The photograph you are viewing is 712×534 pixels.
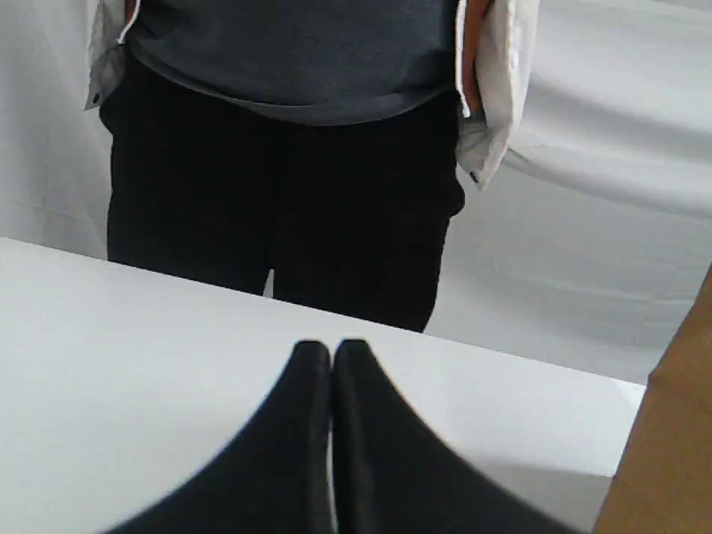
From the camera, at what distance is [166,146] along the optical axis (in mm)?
693

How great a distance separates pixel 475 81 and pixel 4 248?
51.4 cm

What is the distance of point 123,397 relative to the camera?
1.629ft

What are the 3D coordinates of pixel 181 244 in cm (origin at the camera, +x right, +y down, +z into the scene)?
(-19.5, -2.5, 74.0)

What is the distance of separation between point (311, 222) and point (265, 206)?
0.05m

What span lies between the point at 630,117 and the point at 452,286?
406 millimetres

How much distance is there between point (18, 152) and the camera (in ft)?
3.32

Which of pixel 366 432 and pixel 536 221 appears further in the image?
pixel 536 221

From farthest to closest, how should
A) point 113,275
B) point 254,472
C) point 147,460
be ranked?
point 113,275, point 147,460, point 254,472

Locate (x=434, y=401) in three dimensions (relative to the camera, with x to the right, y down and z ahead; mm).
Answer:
(66, 113, 577)

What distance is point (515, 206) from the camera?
3.783 feet

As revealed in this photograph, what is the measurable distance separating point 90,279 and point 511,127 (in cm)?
44.5

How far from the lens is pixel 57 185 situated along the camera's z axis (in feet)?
3.41

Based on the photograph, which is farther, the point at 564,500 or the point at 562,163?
the point at 562,163

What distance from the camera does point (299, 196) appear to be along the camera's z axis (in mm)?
725

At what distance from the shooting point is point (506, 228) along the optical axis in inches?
46.20

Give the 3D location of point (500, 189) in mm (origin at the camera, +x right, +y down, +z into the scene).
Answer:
(244, -132, 1138)

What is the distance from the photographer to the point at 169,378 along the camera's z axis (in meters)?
0.53

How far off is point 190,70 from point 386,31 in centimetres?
19.9

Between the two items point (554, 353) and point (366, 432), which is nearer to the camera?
point (366, 432)

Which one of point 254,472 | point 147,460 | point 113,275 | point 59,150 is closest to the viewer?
point 254,472

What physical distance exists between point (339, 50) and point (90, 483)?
0.44 metres

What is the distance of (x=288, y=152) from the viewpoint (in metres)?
0.71
